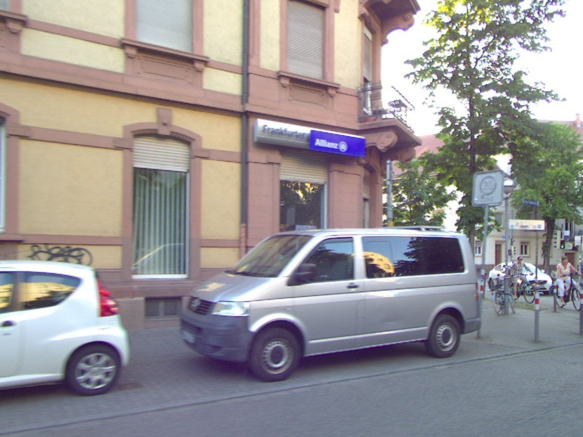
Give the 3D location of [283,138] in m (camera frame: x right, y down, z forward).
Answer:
(-0.18, -1.72, 11.21)

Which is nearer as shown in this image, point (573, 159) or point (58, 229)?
point (58, 229)

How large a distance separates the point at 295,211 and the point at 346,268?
10178 mm

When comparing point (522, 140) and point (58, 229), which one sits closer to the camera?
point (58, 229)

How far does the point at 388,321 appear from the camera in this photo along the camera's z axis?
701 centimetres

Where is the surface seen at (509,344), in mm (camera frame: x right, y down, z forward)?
(3839, 2129, 8385)

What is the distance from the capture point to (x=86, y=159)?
9580 mm

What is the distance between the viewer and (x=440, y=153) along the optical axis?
15.7 m

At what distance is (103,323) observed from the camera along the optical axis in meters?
5.63

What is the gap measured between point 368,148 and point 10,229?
28.1 feet

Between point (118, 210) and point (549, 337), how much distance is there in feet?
28.3

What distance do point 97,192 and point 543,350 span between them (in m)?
8.42

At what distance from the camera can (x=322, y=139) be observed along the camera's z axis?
11.5m

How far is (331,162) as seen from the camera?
12115 millimetres

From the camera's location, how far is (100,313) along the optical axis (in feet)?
18.5

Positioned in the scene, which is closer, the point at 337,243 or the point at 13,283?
the point at 13,283

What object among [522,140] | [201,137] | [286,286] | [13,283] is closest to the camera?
[13,283]

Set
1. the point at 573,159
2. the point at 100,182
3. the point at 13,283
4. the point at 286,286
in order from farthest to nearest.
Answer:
the point at 573,159
the point at 100,182
the point at 286,286
the point at 13,283

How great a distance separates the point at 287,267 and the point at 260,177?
521cm

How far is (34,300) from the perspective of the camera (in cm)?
531

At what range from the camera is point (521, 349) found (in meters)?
7.83

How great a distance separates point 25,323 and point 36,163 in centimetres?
481

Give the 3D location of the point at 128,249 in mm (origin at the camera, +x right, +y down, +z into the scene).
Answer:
(-3245, 609, 9847)
